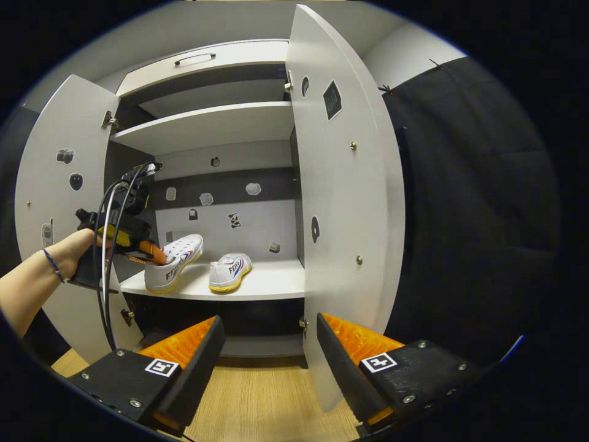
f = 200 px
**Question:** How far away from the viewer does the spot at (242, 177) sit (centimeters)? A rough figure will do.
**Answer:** 63

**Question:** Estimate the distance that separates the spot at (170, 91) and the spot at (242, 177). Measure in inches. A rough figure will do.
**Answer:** 17

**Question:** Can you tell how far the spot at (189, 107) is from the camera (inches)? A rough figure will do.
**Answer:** 21

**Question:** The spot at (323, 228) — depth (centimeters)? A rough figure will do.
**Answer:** 24

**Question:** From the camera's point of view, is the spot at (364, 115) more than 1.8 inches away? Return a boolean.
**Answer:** true

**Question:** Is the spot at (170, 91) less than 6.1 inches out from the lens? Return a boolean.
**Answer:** false

